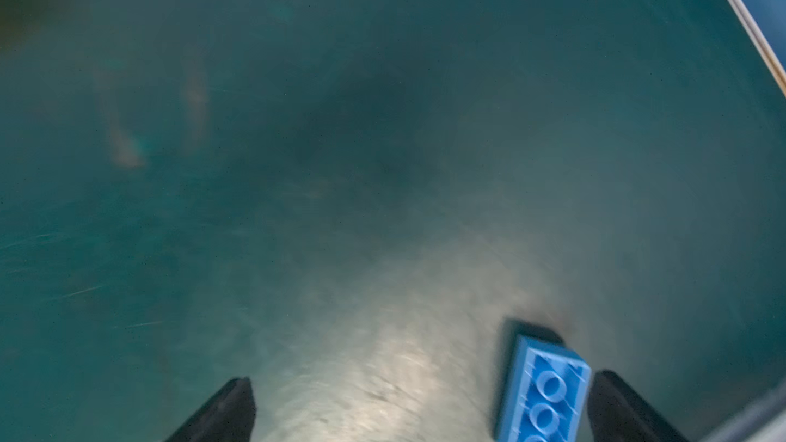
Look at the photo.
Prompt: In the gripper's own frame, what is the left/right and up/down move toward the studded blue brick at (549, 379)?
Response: right by 8 centimeters, down by 8 centimeters

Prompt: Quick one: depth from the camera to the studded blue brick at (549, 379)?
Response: roughly 19 centimeters

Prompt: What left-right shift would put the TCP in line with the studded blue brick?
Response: right by 8 centimeters

